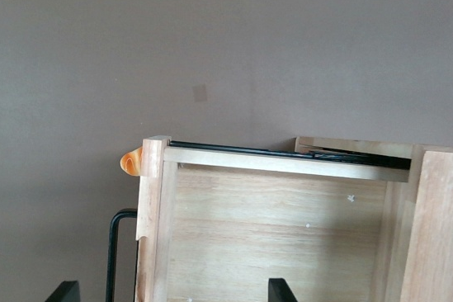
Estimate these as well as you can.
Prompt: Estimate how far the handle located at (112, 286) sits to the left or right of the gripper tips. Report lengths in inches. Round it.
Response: 3 inches to the left

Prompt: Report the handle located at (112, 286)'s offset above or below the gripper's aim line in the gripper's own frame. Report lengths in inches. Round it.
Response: 4 inches down

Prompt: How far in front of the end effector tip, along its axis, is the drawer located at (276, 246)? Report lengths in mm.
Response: 223 millimeters

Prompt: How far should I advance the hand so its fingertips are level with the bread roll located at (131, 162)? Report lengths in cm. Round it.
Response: 40 centimeters

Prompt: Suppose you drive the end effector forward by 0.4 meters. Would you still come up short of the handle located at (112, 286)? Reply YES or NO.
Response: NO

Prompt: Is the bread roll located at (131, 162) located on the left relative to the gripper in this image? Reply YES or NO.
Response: YES

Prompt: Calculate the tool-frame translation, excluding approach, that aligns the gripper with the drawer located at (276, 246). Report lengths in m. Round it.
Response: 0.11 meters to the right, 0.08 meters down

